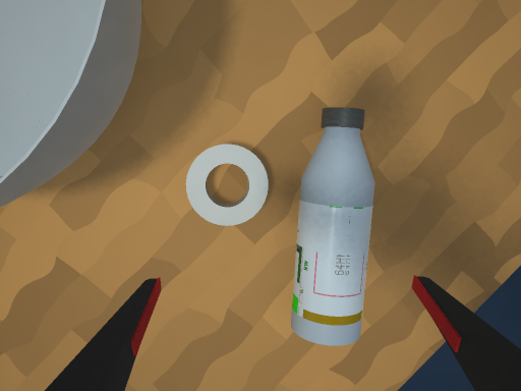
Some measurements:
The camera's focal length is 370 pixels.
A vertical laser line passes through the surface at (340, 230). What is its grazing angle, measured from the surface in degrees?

82

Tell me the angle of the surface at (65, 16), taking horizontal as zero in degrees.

0

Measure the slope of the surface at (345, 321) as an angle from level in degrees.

13

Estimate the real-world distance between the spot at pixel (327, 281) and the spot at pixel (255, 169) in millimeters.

94

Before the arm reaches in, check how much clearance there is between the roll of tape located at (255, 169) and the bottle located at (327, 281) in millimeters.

24

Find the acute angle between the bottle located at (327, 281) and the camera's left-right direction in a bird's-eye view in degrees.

87

